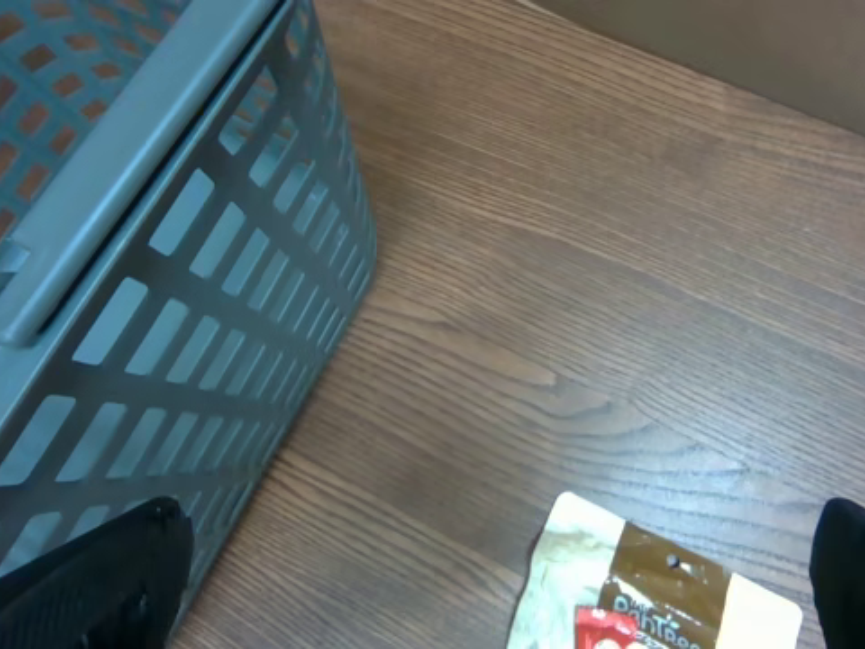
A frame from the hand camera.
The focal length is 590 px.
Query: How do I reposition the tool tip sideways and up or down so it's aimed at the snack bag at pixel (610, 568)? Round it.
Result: right by 0.07 meters, down by 0.21 meters
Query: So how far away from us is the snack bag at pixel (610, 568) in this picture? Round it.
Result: 0.35 meters
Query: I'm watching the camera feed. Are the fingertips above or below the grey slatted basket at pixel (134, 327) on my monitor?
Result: below
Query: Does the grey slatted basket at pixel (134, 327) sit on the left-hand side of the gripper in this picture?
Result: yes
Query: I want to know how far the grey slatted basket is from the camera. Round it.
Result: 0.17 meters
